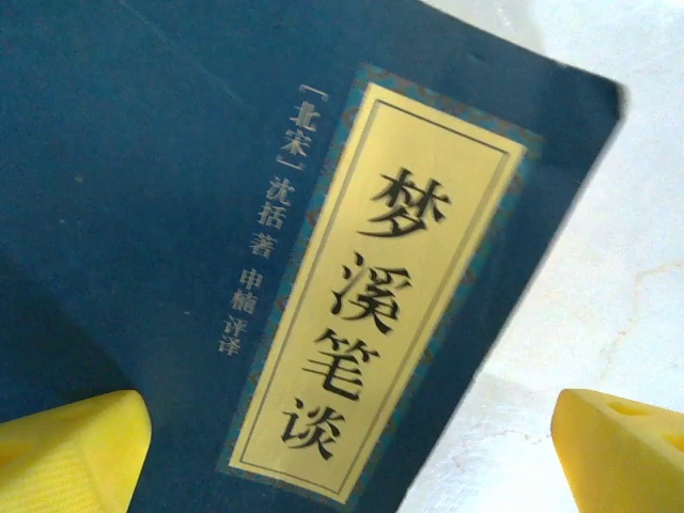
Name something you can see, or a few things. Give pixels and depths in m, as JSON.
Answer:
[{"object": "navy book", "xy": [192, 215], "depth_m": 0.085}, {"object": "pale title label", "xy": [374, 277], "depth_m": 0.093}]

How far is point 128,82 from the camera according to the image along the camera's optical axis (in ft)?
0.250

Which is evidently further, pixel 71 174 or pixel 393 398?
pixel 393 398

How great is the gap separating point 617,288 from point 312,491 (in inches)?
3.91

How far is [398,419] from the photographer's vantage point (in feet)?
0.349

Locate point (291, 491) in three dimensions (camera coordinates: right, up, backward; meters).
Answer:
(-0.014, -0.062, -0.110)

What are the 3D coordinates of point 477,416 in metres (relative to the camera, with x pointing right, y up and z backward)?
(0.040, -0.048, -0.124)

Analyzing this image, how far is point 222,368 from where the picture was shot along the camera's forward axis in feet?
0.315

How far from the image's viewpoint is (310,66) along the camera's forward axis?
79 mm

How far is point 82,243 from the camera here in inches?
3.32

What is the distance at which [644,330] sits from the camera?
0.400 feet

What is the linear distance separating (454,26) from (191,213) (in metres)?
0.063

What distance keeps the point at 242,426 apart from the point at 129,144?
0.068 m

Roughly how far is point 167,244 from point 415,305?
0.055 m

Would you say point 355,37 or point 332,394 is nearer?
point 355,37

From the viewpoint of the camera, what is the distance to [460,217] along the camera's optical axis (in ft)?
0.299

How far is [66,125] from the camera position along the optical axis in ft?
0.254
